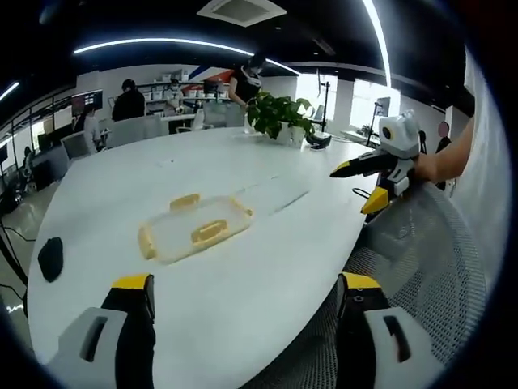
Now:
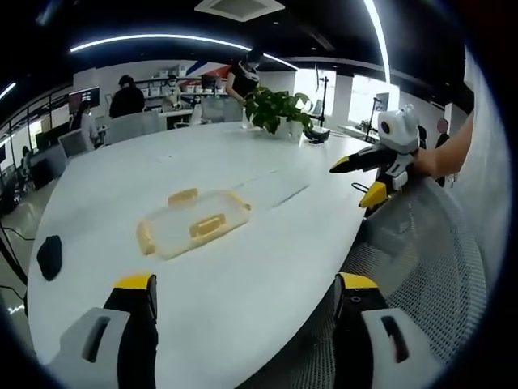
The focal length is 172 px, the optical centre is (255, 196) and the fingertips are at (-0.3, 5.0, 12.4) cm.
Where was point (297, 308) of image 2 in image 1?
[297, 311]
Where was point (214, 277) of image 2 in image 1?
[215, 282]
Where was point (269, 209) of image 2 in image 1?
[272, 214]
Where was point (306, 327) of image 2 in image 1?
[307, 331]
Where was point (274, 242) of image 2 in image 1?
[276, 247]
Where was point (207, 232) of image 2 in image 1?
[208, 238]
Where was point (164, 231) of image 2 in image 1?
[166, 236]
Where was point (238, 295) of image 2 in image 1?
[239, 299]
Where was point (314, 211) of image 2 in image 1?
[315, 217]
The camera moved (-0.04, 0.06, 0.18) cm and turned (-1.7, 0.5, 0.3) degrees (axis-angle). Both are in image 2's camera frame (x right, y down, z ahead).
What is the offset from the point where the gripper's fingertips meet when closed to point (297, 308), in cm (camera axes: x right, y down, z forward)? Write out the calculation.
Same point in image 1: (297, 311)
Lens distortion: too large to triangulate
Depth ≈ 16.2 cm
Right of the camera ≈ 4.8 cm
Down from the camera ≈ 12.8 cm
Offset = (right, down, depth) - fingertips = (4.8, 12.8, 16.2) - (-0.3, 5.0, 12.4) = (5.1, 7.8, 3.8) cm
Between the fingers? no
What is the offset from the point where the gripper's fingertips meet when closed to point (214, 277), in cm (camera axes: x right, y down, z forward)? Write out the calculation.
Same point in image 1: (215, 282)
Lens distortion: too large to triangulate
Depth ≈ 19.2 cm
Right of the camera ≈ -5.1 cm
Down from the camera ≈ 10.0 cm
Offset = (right, down, depth) - fingertips = (-5.1, 10.0, 19.2) - (-0.3, 5.0, 12.4) = (-4.8, 5.0, 6.8) cm
Between the fingers? no
